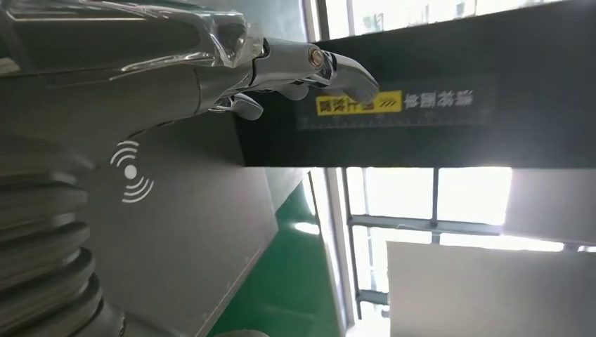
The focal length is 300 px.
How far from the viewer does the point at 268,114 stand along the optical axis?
37.2cm

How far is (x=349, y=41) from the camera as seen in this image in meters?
0.303

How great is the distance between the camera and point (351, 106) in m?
0.328
